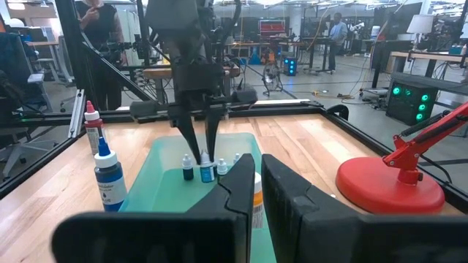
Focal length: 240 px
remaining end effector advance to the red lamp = 0.223 m
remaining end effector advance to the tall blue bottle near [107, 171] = 0.150 m
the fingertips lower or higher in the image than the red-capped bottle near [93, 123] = Lower
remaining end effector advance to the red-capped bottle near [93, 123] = 0.262 m
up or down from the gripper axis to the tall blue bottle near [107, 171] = Down
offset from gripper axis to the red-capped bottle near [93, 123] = 0.237 m to the left, 0.063 m down
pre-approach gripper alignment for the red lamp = 0.223 m to the right, 0.151 m down
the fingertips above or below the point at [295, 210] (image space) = Above
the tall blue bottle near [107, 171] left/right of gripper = Left
